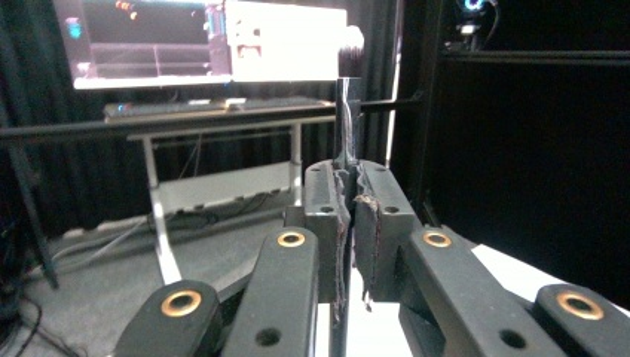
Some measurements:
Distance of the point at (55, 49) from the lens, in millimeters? 1413 mm.
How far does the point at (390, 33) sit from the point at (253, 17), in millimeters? 1116 mm.
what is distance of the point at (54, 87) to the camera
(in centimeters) 146.7 cm.
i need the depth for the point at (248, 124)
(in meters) 1.046 m.
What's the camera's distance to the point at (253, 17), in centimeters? 148.1 cm.
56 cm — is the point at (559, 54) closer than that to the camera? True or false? False.
